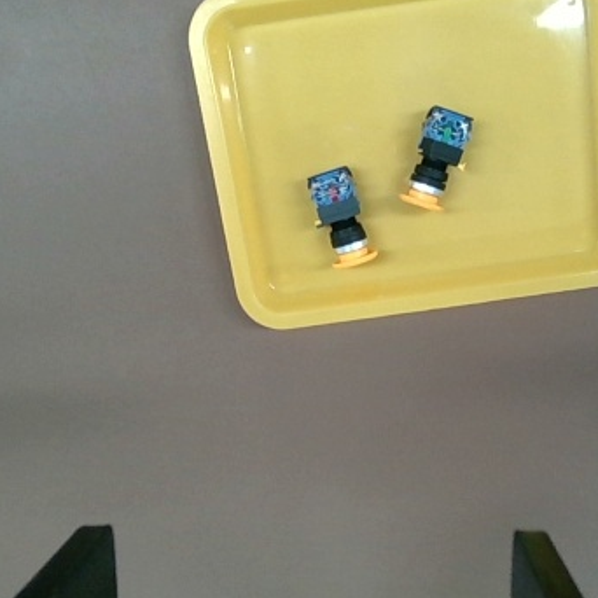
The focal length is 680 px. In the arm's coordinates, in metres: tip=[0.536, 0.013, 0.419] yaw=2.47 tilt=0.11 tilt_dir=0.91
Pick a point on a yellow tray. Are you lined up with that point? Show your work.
Yellow tray: at (322, 70)
Going straight down, the gripper lands at: (345, 263)
Offset right in the image ≈ -0.016 m
Offset up in the image ≈ 0.152 m
Image right, in the arm's axes = (cos(yaw), sin(yaw)) = (cos(2.47), sin(2.47)) = (-0.783, 0.622)
Image up, in the arm's axes = (-sin(yaw), cos(yaw)) = (-0.622, -0.783)
Move = offset right · image right + offset up · image up = -0.016 · (-0.783, 0.622) + 0.152 · (-0.622, -0.783) = (-0.082, -0.129) m
Goal = tip + move = (0.536, 0.013) + (-0.082, -0.129) = (0.454, -0.116) m
Distance to move = √((-0.082)² + (-0.129)²) = 0.153 m
Lined up (within 0.02 m)? 0.153 ≥ 0.02, so no
